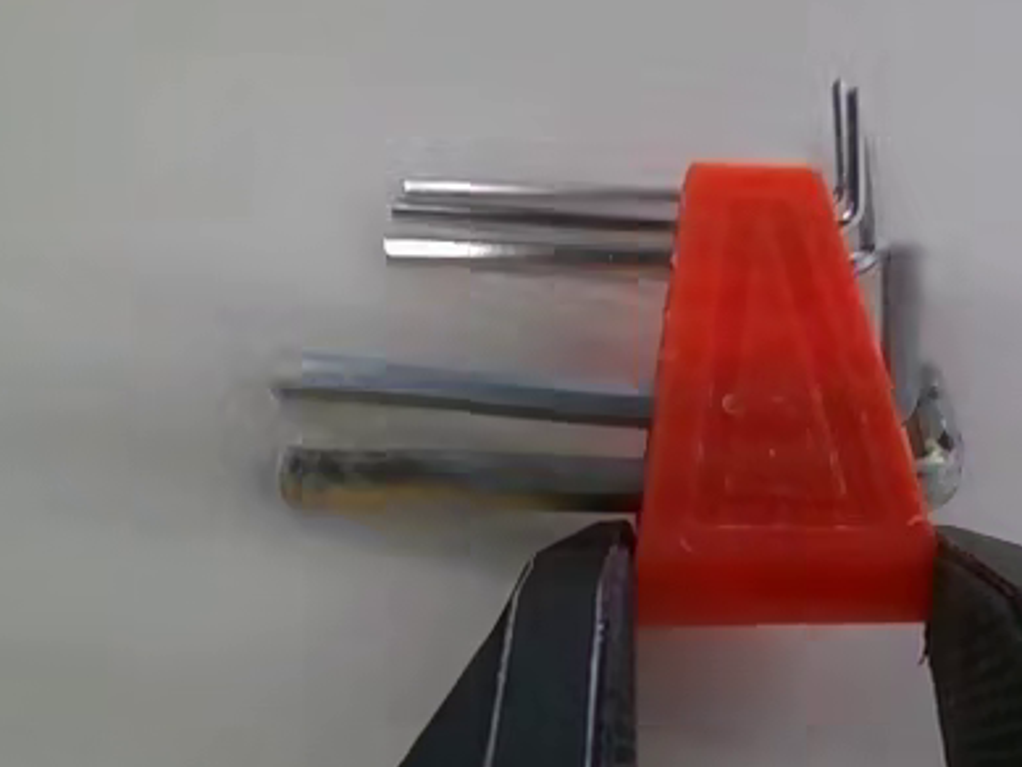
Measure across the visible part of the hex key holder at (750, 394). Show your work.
Physical size ≈ 2.2 cm
Edges: (655, 394), (891, 394)
Apparent size = 891 − 655 = 236 px
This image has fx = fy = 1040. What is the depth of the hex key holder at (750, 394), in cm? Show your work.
Distance from the camera = focal length × physical size / apparent size = 1040 × 2.2 / 236 = 9.7 cm
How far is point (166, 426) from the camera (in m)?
0.104
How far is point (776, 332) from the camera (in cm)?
10.2
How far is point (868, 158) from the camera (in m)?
0.136
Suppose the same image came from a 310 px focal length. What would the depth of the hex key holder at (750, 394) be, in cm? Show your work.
Distance from the camera = focal length × physical size / apparent size = 310 × 2.2 / 236 = 2.9 cm
